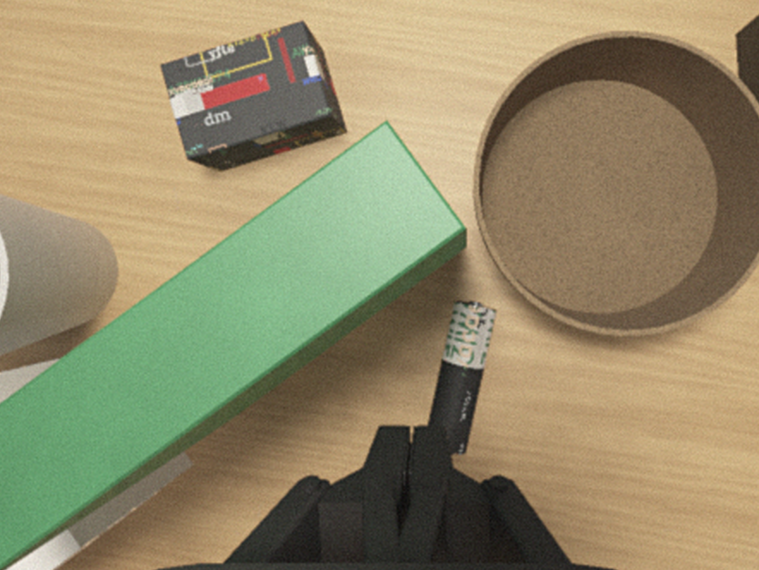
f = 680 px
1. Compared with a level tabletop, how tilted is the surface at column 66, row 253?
83°.
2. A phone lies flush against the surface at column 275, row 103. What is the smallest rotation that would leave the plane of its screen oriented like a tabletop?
0°.
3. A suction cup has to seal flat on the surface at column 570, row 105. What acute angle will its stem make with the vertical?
0°.
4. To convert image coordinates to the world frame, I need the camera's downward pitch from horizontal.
82°.
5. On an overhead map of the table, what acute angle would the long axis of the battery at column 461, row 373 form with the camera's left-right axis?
78°.
